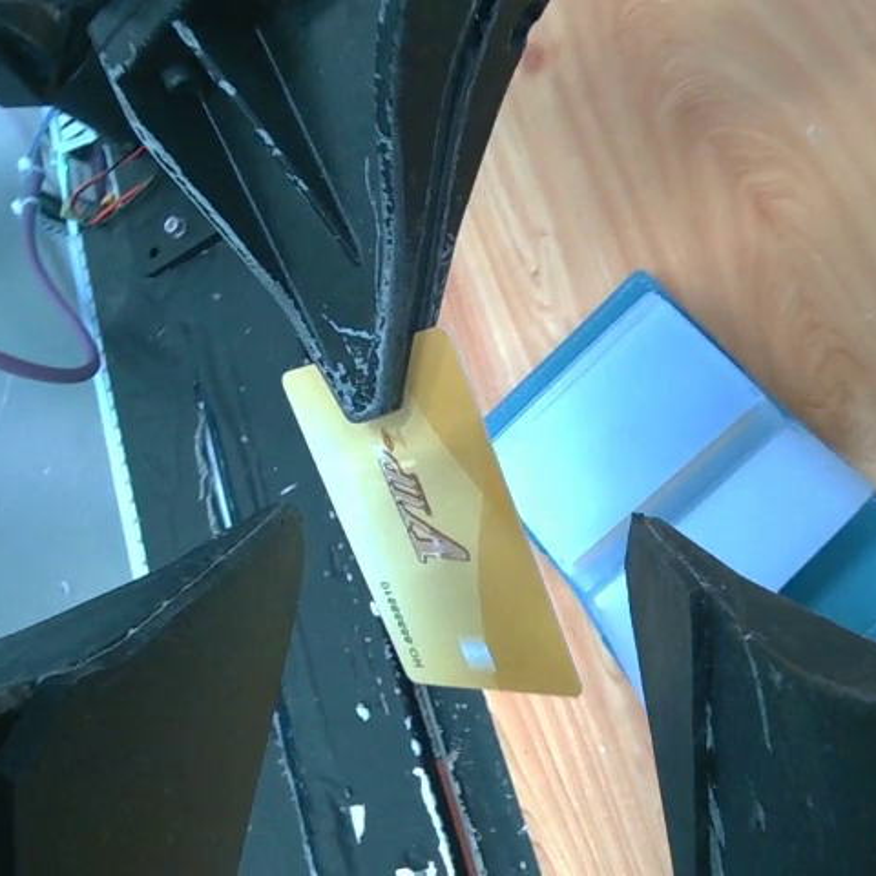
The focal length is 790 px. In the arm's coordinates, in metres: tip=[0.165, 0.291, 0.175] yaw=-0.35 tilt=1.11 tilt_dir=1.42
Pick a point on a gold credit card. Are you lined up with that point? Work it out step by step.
Gold credit card: pixel (406, 464)
Where the gripper would land if it went straight down: (489, 532)
Gap right in the image ≈ -0.018 m
Gap up in the image ≈ 0.015 m
Image right, in the arm's axes = (cos(yaw), sin(yaw)) = (cos(-0.35), sin(-0.35)) = (0.939, -0.343)
Image up, in the arm's axes = (-sin(yaw), cos(yaw)) = (0.343, 0.939)
Move = gap right × image right + gap up × image up = -0.018 × (0.939, -0.343) + 0.015 × (0.343, 0.939) = (-0.012, 0.020) m
Goal = tip + move = (0.165, 0.291) + (-0.012, 0.020) = (0.153, 0.311) m
Length of the move = √((-0.012)² + 0.020²) = 0.023 m
Lined up (within 0.02 m)? 0.023 ≥ 0.02, so no
